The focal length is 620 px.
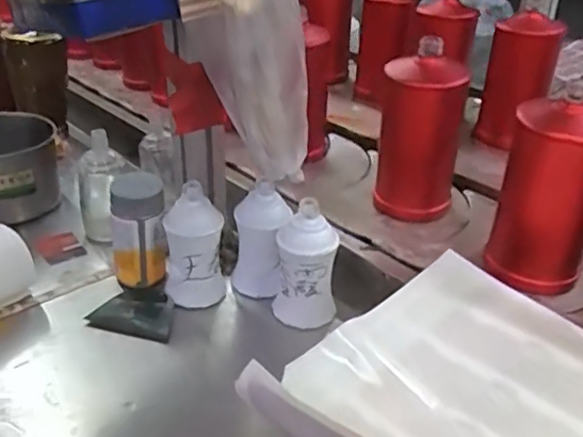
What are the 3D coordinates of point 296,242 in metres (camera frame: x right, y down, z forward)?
(0.005, 0.021, 0.554)

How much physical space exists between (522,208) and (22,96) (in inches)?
27.05

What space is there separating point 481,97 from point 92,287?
0.621 metres

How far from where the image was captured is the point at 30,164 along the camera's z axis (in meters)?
0.694

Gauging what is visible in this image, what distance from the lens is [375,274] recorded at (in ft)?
2.001

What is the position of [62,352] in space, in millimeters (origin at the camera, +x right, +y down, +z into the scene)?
(-203, 119, 543)

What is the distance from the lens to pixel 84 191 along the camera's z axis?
675mm

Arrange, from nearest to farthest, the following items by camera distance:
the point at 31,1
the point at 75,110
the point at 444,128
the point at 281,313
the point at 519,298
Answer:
the point at 31,1
the point at 519,298
the point at 281,313
the point at 444,128
the point at 75,110

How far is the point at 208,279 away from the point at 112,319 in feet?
0.319

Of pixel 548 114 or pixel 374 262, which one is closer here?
pixel 548 114

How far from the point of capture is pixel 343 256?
1.990 feet

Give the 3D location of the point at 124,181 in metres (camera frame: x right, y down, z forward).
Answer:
(-0.163, -0.036, 0.597)

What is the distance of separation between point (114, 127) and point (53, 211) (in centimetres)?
25.2

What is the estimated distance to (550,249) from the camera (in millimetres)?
586

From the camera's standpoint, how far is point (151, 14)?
0.487 meters

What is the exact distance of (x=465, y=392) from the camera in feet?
1.482

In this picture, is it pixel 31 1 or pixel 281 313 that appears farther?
pixel 281 313

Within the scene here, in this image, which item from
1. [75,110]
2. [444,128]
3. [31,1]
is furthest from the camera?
[75,110]

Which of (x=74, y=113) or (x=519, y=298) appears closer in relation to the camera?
(x=519, y=298)

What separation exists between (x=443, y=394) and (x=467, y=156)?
47.1 cm

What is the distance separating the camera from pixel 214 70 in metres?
0.573

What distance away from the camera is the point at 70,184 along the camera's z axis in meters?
0.861
